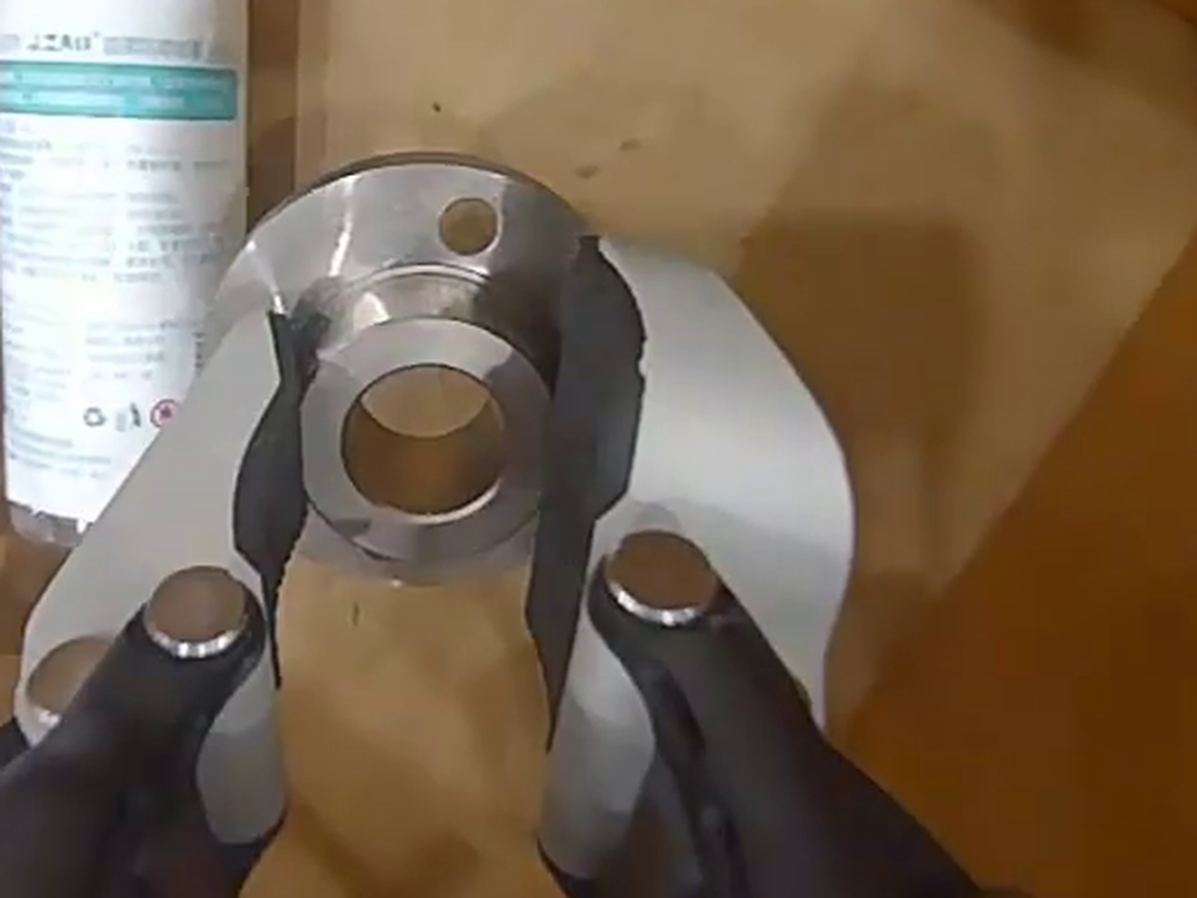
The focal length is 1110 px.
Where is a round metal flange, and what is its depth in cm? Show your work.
Location: (416, 266)
Edges: (347, 565), (417, 156)
Span in the image = sqrt((417 - 347)^2 + (565 - 156)^2) = 415 px
Real span ≈ 5.4 cm
Depth = focal length * real span / span in the image = 1110 * 5.4 / 415 = 14.4 cm
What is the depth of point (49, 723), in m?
0.080
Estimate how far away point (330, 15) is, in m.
0.181
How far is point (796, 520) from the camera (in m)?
0.098
